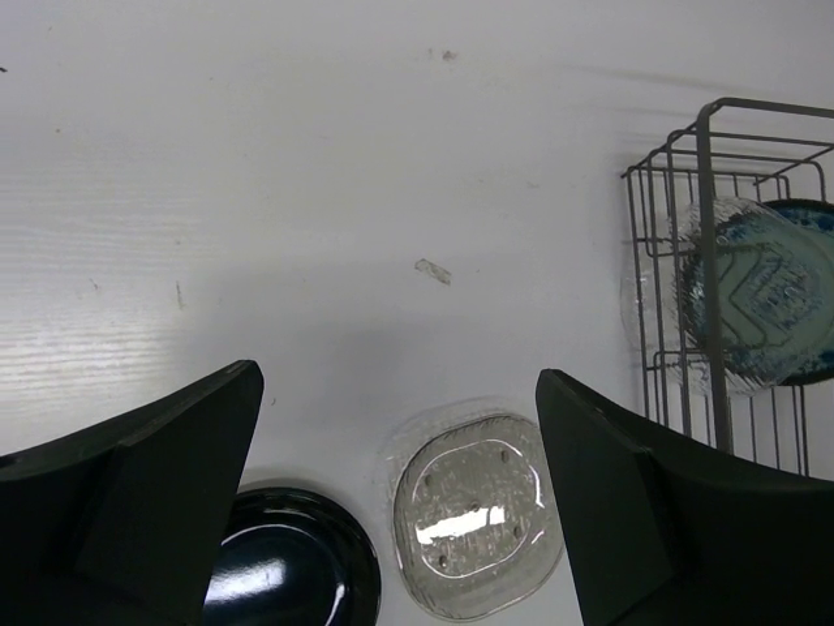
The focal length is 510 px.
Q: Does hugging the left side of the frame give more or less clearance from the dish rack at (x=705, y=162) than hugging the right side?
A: More
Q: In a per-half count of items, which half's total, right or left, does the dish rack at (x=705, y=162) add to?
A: Right
